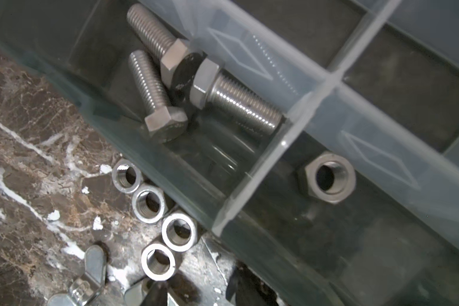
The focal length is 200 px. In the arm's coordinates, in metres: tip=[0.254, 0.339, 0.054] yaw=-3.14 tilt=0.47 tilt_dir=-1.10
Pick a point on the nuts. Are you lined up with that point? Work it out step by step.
Nuts: at (152, 202)
Spot straight below the gripper: (214, 252)
Gap right in the picture ~ -0.044 m
Gap up in the picture ~ 0.031 m
Picture right, in the arm's axes = (cos(yaw), sin(yaw)) = (cos(-3.14), sin(-3.14)) = (-1.000, -0.002)
Picture up, in the arm's axes = (-sin(yaw), cos(yaw)) = (0.002, -1.000)
Move = gap right * picture right + gap up * picture up = -0.044 * (-1.000, -0.002) + 0.031 * (0.002, -1.000) = (0.044, -0.031) m
Target = tip + move = (0.254, 0.339) + (0.044, -0.031) = (0.298, 0.308) m
Length of the move = sqrt(0.044**2 + (-0.031)**2) = 0.054 m
Lined up (within 0.02 m)? 0.054 >= 0.02, so no
